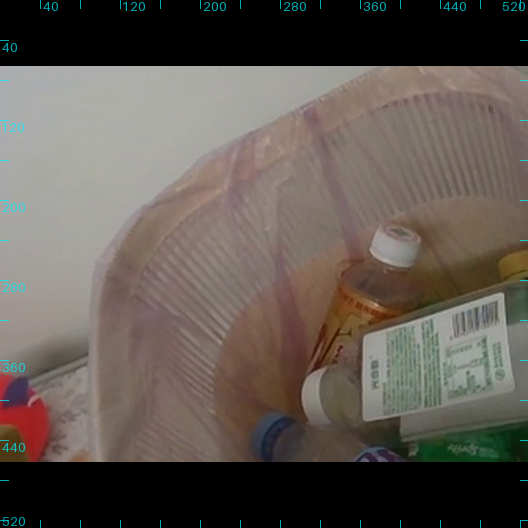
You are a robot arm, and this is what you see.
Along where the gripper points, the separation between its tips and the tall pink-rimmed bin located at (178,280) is 230 mm.
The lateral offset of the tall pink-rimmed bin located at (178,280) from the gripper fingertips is 63 mm to the left.
